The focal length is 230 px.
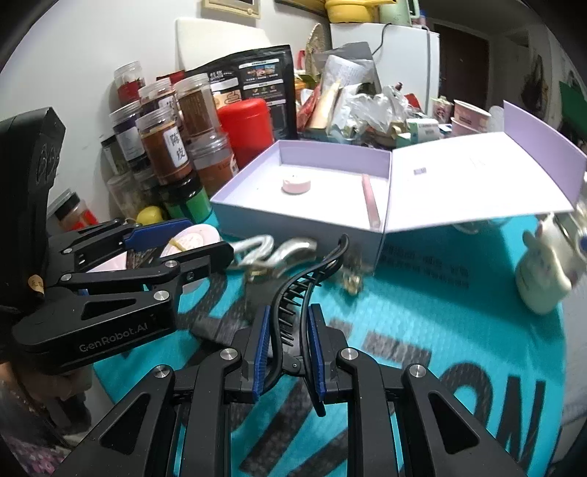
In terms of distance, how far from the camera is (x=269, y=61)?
0.361m

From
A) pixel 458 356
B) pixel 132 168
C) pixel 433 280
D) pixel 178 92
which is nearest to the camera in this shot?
pixel 458 356

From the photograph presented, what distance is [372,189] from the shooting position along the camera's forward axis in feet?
1.110

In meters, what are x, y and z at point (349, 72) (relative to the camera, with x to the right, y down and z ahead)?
(0.164, -0.485, 0.460)

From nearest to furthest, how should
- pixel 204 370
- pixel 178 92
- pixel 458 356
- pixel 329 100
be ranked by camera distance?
1. pixel 204 370
2. pixel 458 356
3. pixel 178 92
4. pixel 329 100

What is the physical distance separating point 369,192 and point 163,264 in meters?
0.314

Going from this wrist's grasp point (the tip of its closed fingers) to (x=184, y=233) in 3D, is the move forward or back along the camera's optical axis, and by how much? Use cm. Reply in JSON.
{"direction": "forward", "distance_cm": 3.2}

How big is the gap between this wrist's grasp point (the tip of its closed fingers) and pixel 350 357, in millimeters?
61

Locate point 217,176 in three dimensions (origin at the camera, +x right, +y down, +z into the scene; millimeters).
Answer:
(-120, -124, 350)

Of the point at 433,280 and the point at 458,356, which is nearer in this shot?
the point at 458,356

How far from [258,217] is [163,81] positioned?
28.8 cm

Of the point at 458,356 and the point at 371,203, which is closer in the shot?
the point at 458,356

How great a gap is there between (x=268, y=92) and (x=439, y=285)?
479mm

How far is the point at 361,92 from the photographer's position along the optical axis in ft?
1.730

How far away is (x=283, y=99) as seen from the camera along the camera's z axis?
41.5cm

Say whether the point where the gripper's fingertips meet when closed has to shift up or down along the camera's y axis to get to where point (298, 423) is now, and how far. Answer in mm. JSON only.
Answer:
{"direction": "down", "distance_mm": 108}

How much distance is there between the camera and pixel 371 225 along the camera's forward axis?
293mm

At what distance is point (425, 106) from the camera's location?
74.4 centimetres

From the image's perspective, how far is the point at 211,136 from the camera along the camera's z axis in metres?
0.323

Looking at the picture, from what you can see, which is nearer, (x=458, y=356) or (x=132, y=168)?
(x=458, y=356)

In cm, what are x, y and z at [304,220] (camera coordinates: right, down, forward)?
(1.7, -3.2, 24.1)

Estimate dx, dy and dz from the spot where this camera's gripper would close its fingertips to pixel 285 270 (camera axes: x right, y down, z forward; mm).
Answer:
(-4, -14, 121)

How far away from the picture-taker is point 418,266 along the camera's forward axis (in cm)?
24.4

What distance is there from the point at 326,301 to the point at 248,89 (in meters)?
0.450

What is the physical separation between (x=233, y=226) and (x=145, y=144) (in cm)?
19.2

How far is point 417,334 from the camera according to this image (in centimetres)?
18.7

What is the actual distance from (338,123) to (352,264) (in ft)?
1.243
